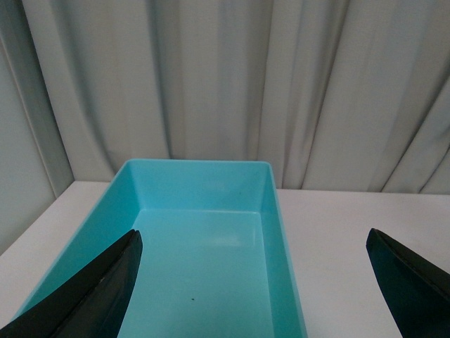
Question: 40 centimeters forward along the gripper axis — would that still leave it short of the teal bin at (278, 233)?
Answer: no

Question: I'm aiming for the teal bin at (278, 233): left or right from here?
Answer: right

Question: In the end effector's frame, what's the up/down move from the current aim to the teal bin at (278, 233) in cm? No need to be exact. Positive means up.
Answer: -16

